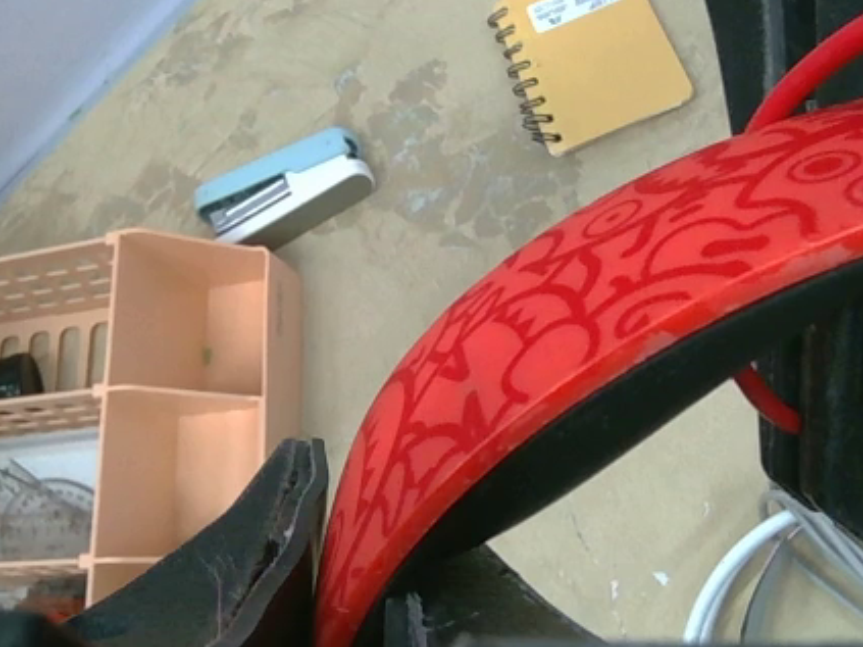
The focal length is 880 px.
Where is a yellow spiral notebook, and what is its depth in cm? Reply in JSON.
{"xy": [596, 70], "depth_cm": 47.4}
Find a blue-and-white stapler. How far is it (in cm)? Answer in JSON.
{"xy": [302, 182], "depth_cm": 49.6}
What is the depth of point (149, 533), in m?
0.434
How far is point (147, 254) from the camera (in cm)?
46.2
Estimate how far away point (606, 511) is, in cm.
41.5
